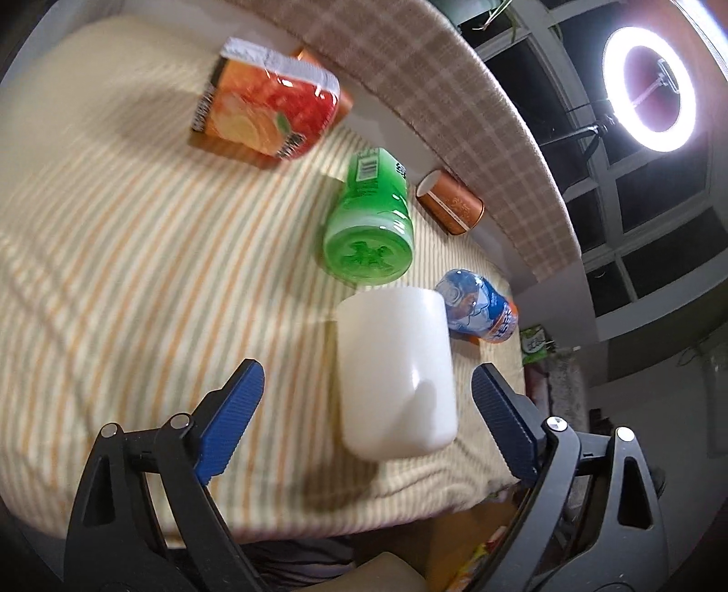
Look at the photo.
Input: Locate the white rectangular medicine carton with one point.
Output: This photo doesn't show any white rectangular medicine carton.
Input: Give the depth of the spot at [336, 120] relative to the camera. Report lengths in centimetres.
Output: That's 25.3 centimeters.
Input: please estimate depth for the green bottle
Report lengths in centimetres.
Output: Close to 17.8 centimeters.
Input: What's the 3D distance the spot at [129, 230] to the spot at [420, 422]? Report lengths in centimetres.
Output: They're about 19.2 centimeters apart.
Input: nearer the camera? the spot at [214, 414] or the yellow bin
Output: I don't see any yellow bin in this image.
